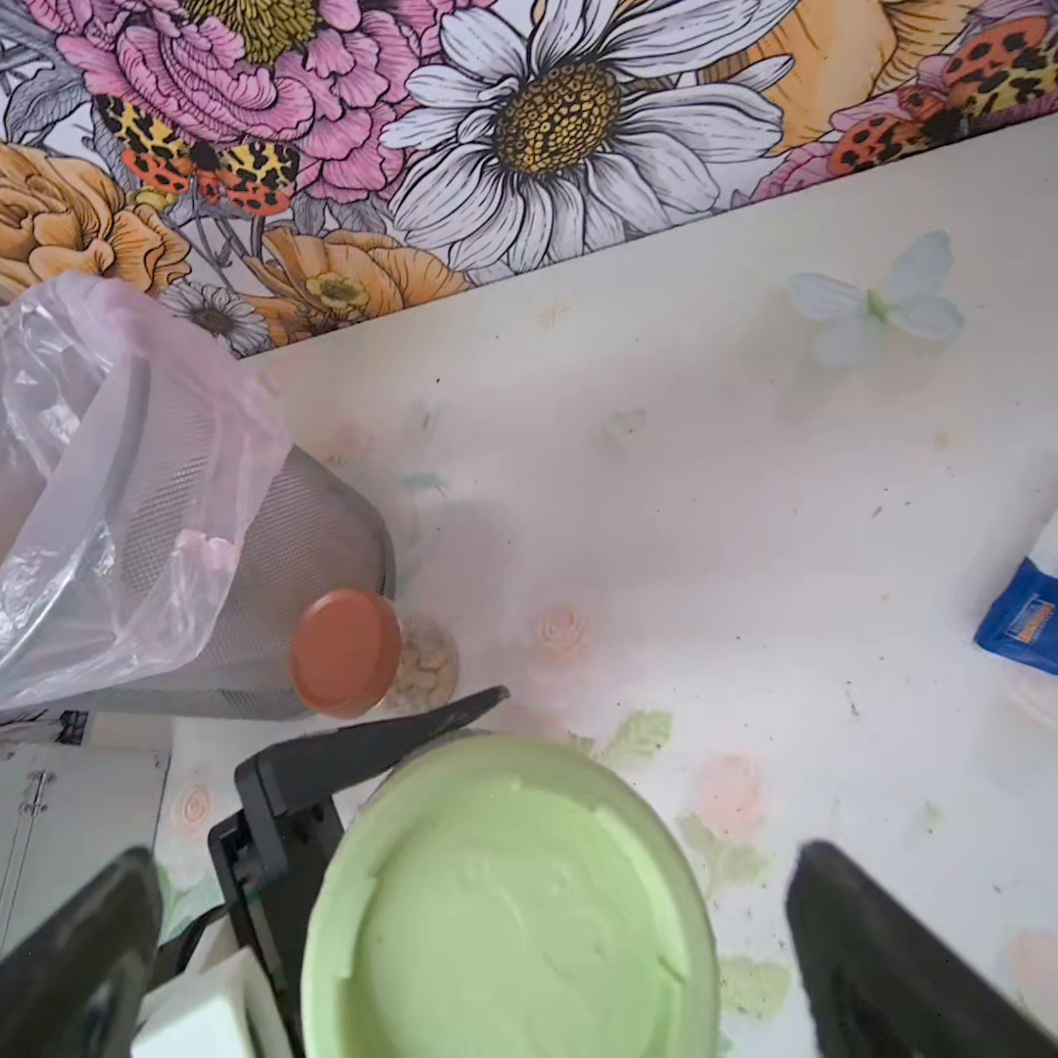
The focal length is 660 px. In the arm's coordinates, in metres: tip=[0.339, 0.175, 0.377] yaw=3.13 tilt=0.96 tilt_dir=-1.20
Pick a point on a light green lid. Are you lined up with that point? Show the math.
Light green lid: at (516, 912)
Going straight down, the gripper lands at: (580, 853)
Error right in the picture ≈ -0.013 m
Error up in the picture ≈ -0.010 m
Picture right, in the arm's axes = (cos(yaw), sin(yaw)) = (cos(3.13), sin(3.13)) = (-1.000, 0.012)
Picture up, in the arm's axes = (-sin(yaw), cos(yaw)) = (-0.012, -1.000)
Move = error right × picture right + error up × picture up = -0.013 × (-1.000, 0.012) + (-0.010) × (-0.012, -1.000) = (0.013, 0.010) m
New position = tip + move = (0.339, 0.175) + (0.013, 0.010) = (0.352, 0.185) m
Distance to move = √(0.013² + 0.010²) = 0.016 m
Lined up (within 0.02 m)? 0.016 < 0.02, so yes
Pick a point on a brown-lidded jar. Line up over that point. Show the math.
Brown-lidded jar: at (343, 652)
Going straight down, the gripper lands at: (580, 853)
Error right in the picture ≈ -0.239 m
Error up in the picture ≈ 0.093 m
Picture right, in the arm's axes = (cos(yaw), sin(yaw)) = (cos(3.13), sin(3.13)) = (-1.000, 0.012)
Picture up, in the arm's axes = (-sin(yaw), cos(yaw)) = (-0.012, -1.000)
Move = error right × picture right + error up × picture up = -0.239 × (-1.000, 0.012) + 0.093 × (-0.012, -1.000) = (0.238, -0.096) m
New position = tip + move = (0.339, 0.175) + (0.238, -0.096) = (0.577, 0.079) m
Distance to move = √(0.238² + (-0.096)²) = 0.257 m
Lined up before moving (within 0.02 m)? 0.257 ≥ 0.02, so no
